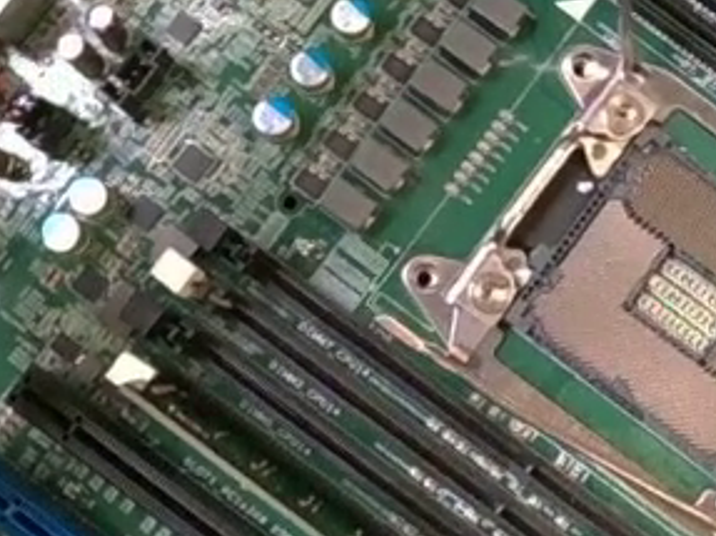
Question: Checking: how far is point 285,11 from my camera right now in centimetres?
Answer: Around 21.3 cm.

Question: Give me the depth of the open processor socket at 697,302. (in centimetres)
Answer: Around 20.7 cm.

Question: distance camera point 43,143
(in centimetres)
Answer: Around 20.4 cm.

